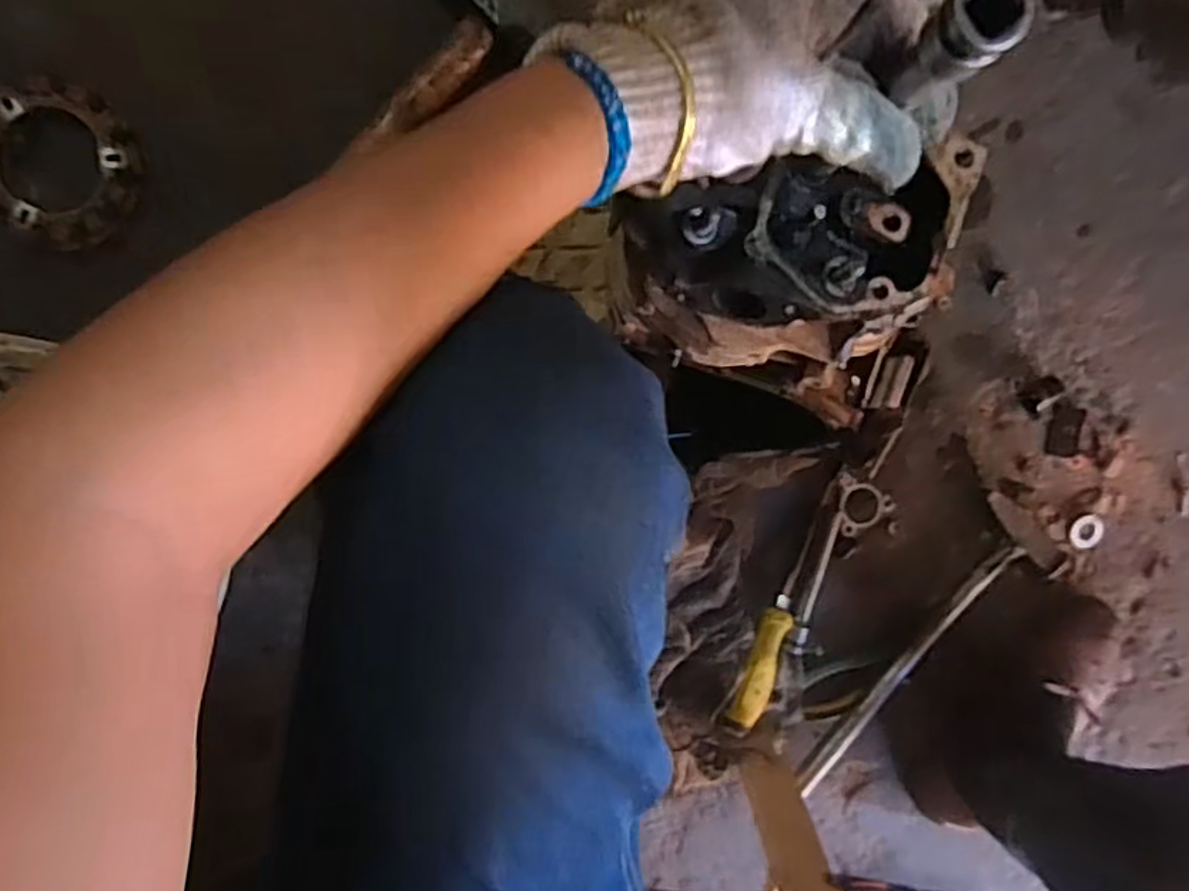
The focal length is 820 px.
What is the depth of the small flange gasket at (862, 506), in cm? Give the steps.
Endpoints: (857, 480), (857, 540)
Actual span: about 5.2 cm
Apparent span = 540 - 480 = 60 px
Distance = focal length * actual span / apparent span = 820 * 5.2 / 60 = 71.1 cm
